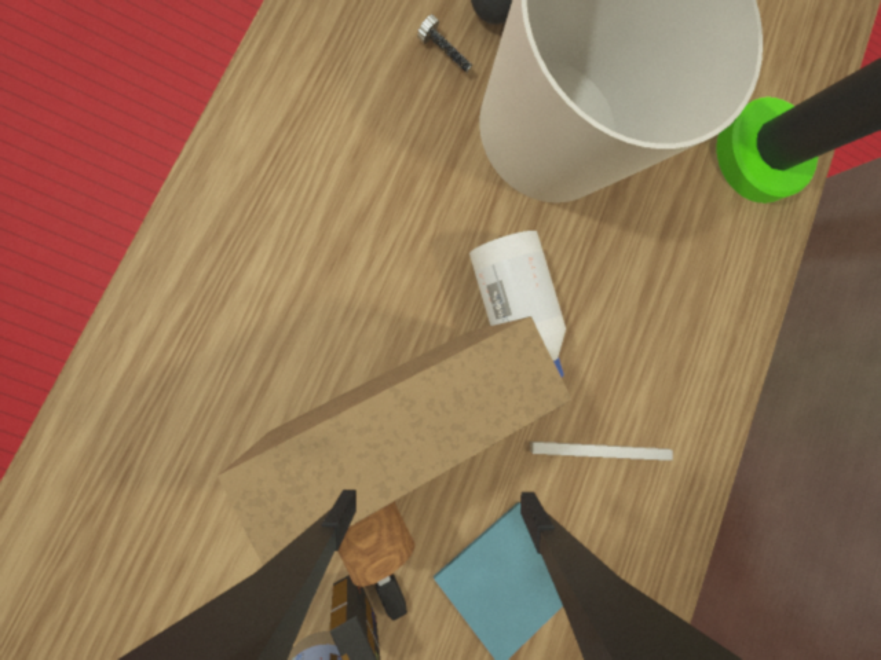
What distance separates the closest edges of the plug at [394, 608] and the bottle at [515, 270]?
6.3 inches.
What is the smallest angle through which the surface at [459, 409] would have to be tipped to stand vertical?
90°.
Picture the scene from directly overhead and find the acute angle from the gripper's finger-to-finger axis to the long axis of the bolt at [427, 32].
39°.
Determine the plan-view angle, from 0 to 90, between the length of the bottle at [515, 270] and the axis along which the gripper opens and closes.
72°.
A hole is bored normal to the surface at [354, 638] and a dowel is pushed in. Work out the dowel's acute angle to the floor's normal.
0°.
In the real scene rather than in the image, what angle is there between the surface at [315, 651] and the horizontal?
89°.
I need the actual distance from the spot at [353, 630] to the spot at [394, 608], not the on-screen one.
2.2 inches.
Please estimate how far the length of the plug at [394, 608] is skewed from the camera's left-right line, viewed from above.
66°.
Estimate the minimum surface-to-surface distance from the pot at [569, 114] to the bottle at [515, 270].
1.4 inches.
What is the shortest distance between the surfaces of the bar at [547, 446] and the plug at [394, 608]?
5.2 inches.
